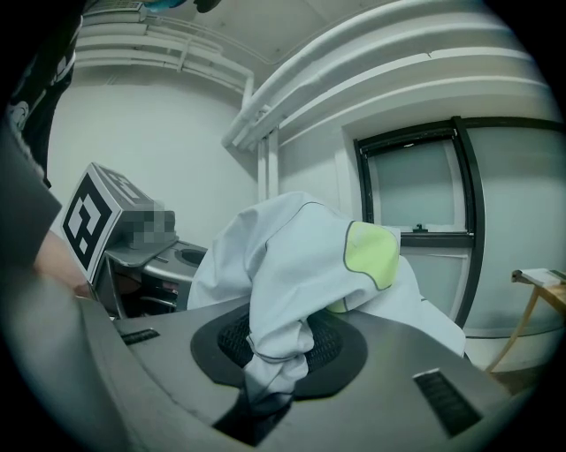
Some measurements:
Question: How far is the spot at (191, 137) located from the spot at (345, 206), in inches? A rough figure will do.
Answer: About 62 inches, straight-line.

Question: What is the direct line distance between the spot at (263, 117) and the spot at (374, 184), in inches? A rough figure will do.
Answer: Approximately 44 inches.

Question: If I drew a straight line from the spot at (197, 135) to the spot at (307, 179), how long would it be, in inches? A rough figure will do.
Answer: The distance is about 48 inches.

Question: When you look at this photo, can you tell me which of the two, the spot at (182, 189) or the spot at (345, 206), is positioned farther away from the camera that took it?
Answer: That would be the spot at (182, 189).

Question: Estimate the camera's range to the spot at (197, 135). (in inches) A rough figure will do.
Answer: Roughly 43 inches.

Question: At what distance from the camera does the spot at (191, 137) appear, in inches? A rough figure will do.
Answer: It's about 41 inches away.

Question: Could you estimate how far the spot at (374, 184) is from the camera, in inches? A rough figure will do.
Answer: 38 inches from the camera.

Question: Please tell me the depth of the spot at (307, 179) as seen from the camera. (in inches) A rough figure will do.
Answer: Approximately 44 inches.

